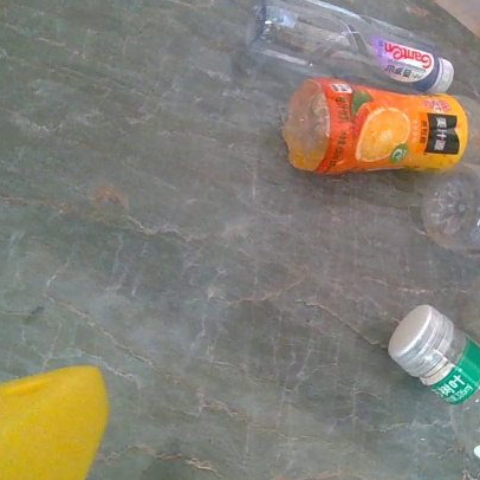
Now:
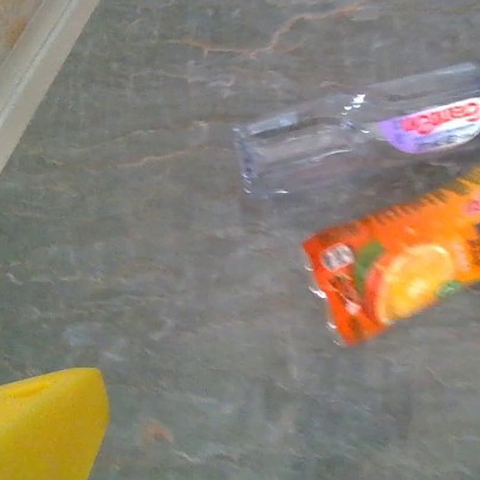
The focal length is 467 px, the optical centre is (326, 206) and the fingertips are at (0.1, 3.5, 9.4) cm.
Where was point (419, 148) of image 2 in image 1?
[387, 68]
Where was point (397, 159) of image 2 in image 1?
[370, 70]
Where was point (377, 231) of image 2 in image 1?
[367, 89]
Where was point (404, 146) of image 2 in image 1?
[381, 60]
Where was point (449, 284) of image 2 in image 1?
[401, 146]
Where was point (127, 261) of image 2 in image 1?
[116, 55]
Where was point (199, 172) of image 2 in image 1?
[201, 24]
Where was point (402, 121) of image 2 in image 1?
[385, 43]
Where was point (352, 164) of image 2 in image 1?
[339, 60]
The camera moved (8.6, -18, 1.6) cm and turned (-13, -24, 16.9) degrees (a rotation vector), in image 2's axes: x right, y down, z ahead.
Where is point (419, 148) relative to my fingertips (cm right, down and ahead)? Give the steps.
In image 1: (387, 68)
Lens distortion: small
Without the rotation = (387, 68) rotated by (13, 24, -16.9) degrees = (553, -139)
Shift in y = -139 - 148 = -287 px
Pixels from centre = -139 - 206 = -345 px
Depth = (focal length * move down - pixels from centre * move ahead) / shift = (467 * (-18) - (-345) * 1.6) / (-287) = (-8406 - (-552)) / (-287) = -7854 / (-287) = 27.4 cm
Right of the camera = (x - centre x) * depth / focal length = (419 - 326) * 27.4 / 467 = 5.5 cm
Down from the camera = (y - centre y) * depth / focal length = (148 - 206) * 27.4 / 467 = -3.4 cm
Offset = (right, down, depth) - fingertips = (5.5, -3.4, 27.4) - (0.1, 3.5, 9.4) = (5.4, -6.9, 18.0) cm
If I closed now, would that point be between the fingertips? no
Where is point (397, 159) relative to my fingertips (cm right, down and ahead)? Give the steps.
In image 1: (370, 70)
Lens distortion: small
Without the rotation = (370, 70) rotated by (13, 24, -16.9) degrees = (530, -125)
Shift in y = -125 - 159 = -284 px
Pixels from centre = -125 - 206 = -331 px
Depth = (focal length * move down - pixels from centre * move ahead) / shift = (467 * (-18) - (-331) * 1.6) / (-284) = (-8406 - (-529.6)) / (-284) = -7876.4 / (-284) = 27.7 cm
Right of the camera = (x - centre x) * depth / focal length = (397 - 326) * 27.7 / 467 = 4.2 cm
Down from the camera = (y - centre y) * depth / focal length = (159 - 206) * 27.7 / 467 = -2.8 cm
Offset = (right, down, depth) - fingertips = (4.2, -2.8, 27.7) - (0.1, 3.5, 9.4) = (4.1, -6.3, 18.3) cm
If I closed now, would that point be between the fingertips? no
